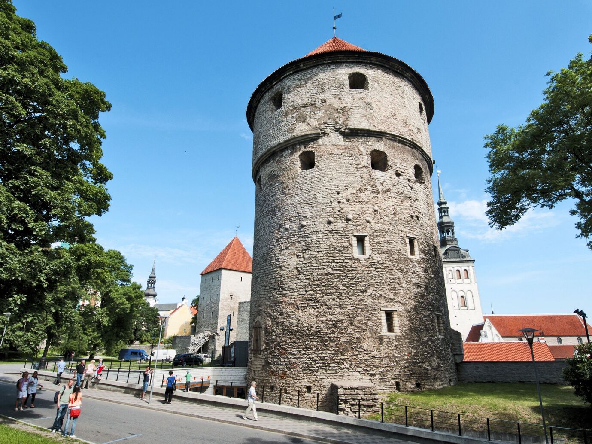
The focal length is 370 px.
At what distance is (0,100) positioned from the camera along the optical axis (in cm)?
759

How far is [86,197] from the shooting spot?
33.7ft

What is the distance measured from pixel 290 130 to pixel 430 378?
34.7 ft

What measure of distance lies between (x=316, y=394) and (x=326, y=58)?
1288 cm

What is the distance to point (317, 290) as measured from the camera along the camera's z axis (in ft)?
41.7

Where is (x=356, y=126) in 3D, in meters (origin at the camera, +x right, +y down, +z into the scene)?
(2.37, -3.71, 14.29)

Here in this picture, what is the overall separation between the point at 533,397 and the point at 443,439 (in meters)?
5.34

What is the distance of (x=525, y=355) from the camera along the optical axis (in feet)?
62.6

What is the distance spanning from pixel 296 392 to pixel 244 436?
4283 millimetres

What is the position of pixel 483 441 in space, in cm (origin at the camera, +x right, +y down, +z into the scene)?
(400, 466, 781)

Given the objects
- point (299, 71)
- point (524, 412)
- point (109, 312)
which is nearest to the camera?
point (524, 412)

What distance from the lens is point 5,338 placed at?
24.6 metres

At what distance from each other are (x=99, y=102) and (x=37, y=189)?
14.3ft

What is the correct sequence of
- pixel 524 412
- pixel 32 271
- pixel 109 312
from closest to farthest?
pixel 32 271, pixel 524 412, pixel 109 312

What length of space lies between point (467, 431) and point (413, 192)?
852 centimetres

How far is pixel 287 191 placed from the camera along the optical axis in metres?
14.5

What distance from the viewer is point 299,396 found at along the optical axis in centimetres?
1204

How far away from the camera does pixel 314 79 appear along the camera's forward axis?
1520 cm

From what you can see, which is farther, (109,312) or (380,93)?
(109,312)

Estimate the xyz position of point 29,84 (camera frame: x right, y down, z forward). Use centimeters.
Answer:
(-568, -293, 779)

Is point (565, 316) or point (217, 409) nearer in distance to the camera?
point (217, 409)

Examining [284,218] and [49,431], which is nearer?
[49,431]

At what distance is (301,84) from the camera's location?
1537 cm
